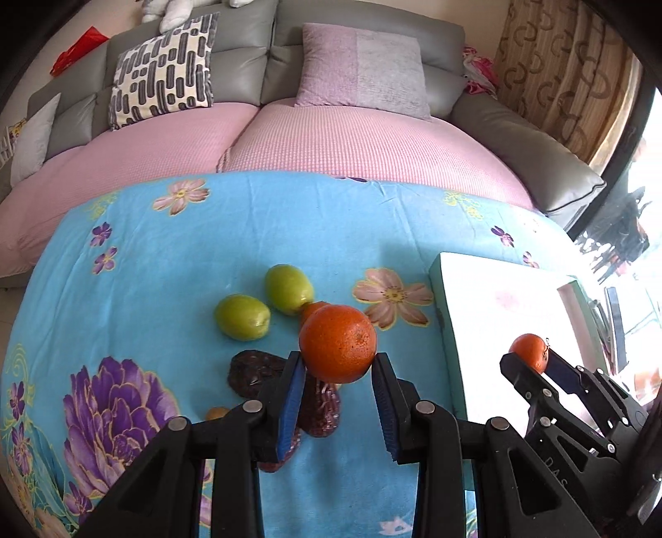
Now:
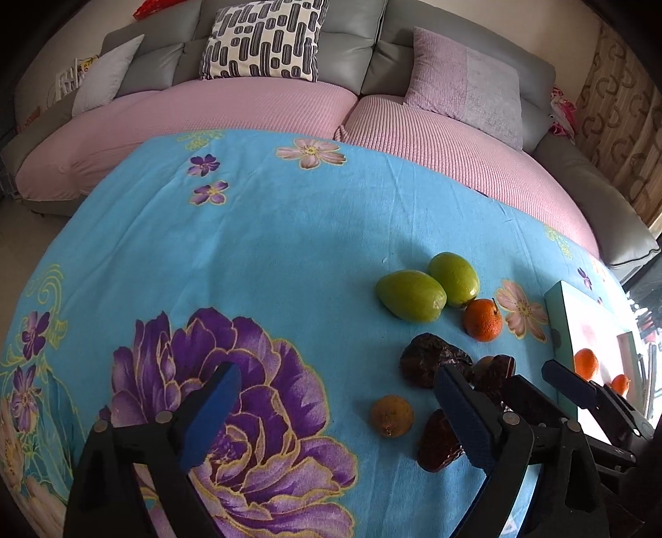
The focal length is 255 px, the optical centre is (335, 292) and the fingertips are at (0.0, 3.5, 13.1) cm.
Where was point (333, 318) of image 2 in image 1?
[182, 348]
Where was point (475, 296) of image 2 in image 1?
[308, 300]
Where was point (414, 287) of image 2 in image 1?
[234, 310]
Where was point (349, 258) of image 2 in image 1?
[199, 292]
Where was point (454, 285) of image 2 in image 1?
[282, 296]
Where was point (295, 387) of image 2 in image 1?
[159, 406]
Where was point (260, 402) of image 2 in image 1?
[141, 419]
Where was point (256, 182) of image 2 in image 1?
[135, 241]
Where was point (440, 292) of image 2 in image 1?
[261, 309]
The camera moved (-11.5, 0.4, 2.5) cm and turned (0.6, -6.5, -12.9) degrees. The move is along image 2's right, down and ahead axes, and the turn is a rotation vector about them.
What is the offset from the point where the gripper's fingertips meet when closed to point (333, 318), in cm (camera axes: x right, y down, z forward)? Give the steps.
In image 1: (182, 348)
Lens distortion: too large to triangulate
Depth by eye ≈ 17.5 cm
Right of the camera = (x - centre x) * depth / focal length = (333 - 335) * 17.5 / 255 = -0.1 cm
Down from the camera = (y - centre y) * depth / focal length = (318 - 292) * 17.5 / 255 = 1.8 cm
From the fingertips = (right, down, depth) - fingertips = (-0.1, 1.8, 17.5) - (0.0, 3.5, 13.1) = (-0.1, -1.7, 4.4) cm
Would closing now pinch that exact spot? no
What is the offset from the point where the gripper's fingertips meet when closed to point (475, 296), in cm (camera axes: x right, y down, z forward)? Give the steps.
In image 1: (308, 300)
Lens distortion: too large to triangulate
Depth by eye ≈ 18.6 cm
Right of the camera ≈ 11.5 cm
Down from the camera ≈ 0.3 cm
From the fingertips = (right, down, depth) - fingertips = (11.5, 0.3, 18.6) - (0.0, 3.5, 13.1) = (11.5, -3.2, 5.5) cm
Would closing now pinch that exact spot? no
